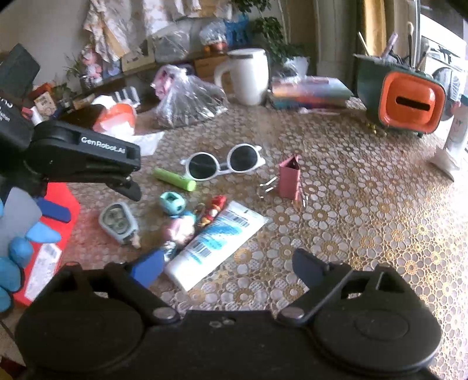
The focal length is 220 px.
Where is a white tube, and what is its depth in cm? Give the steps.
Pixel: (215, 241)
Opposite edges: (201, 231), (227, 258)
Apparent size = sqrt((227 - 201)^2 + (258 - 231)^2) = 37 px
Real size: about 3.8 cm
Depth = focal length * real size / apparent size = 220 * 3.8 / 37 = 22.6 cm
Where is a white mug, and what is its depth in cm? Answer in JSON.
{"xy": [244, 74], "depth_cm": 43.6}
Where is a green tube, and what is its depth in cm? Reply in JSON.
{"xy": [174, 179], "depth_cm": 31.3}
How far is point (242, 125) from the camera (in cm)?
42.7
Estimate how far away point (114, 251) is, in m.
0.251
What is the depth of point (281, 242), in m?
0.232
